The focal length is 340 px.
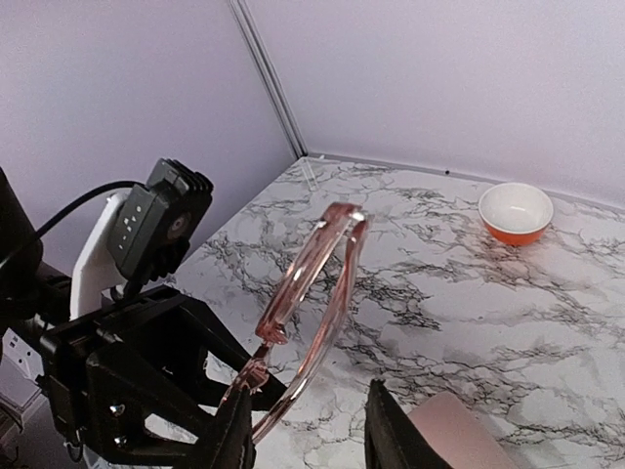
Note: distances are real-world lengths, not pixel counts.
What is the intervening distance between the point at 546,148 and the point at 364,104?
390 millimetres

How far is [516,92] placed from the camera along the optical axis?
449 mm

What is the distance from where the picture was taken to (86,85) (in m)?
0.53

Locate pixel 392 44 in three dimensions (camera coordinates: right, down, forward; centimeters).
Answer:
(16.4, -35.0, 55.1)

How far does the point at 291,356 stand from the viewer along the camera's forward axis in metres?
0.45

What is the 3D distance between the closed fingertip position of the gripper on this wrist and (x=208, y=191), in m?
0.10

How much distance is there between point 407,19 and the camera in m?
0.49

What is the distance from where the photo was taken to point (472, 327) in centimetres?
38.1

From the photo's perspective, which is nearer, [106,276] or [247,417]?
[247,417]

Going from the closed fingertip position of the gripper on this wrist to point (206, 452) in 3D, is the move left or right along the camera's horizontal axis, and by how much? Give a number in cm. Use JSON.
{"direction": "left", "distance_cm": 2.2}

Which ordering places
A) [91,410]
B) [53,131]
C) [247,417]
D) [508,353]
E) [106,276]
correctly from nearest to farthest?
[247,417]
[91,410]
[106,276]
[508,353]
[53,131]

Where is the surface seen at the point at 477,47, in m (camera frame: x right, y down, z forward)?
(0.282, -0.301, 0.446)

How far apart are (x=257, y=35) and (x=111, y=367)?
2.767 ft

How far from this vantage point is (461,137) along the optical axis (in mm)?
587

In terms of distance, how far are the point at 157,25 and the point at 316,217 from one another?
1.810 ft

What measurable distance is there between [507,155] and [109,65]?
799 millimetres

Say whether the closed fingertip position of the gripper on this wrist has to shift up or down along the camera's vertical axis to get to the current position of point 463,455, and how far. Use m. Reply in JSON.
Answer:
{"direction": "down", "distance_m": 0.161}

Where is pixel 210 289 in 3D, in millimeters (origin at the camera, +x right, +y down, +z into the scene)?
(-179, 110, 622)

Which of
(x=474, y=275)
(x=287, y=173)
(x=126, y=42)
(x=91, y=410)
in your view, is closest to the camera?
(x=91, y=410)

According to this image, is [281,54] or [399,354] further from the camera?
[281,54]

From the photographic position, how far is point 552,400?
26.9 centimetres

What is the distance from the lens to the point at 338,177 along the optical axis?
765 mm

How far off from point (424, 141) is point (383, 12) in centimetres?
27.5

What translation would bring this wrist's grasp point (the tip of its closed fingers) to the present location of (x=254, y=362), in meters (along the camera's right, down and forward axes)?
(-0.024, 0.007, 0.050)

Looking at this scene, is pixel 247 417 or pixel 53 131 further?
pixel 53 131

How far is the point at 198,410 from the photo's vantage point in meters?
0.12

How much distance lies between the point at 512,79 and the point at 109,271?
58.8cm
